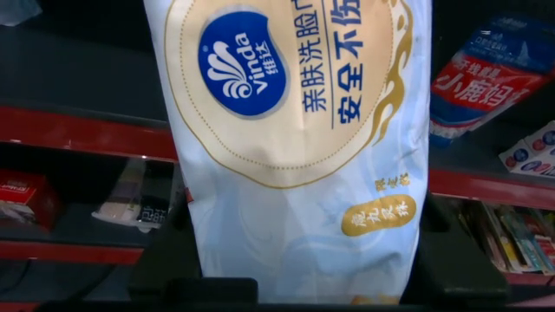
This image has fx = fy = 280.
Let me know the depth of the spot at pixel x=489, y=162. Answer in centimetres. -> 46.3 centimetres, roughly.
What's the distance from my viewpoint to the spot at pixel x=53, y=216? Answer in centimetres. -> 61.9 centimetres, roughly.
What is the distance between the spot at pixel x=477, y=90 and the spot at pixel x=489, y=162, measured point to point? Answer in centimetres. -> It comes to 14.9 centimetres.
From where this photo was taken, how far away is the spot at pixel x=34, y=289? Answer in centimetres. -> The depth is 88.4 centimetres.
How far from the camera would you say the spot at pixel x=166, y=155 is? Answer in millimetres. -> It's 345 millimetres away.
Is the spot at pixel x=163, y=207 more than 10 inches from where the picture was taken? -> Yes
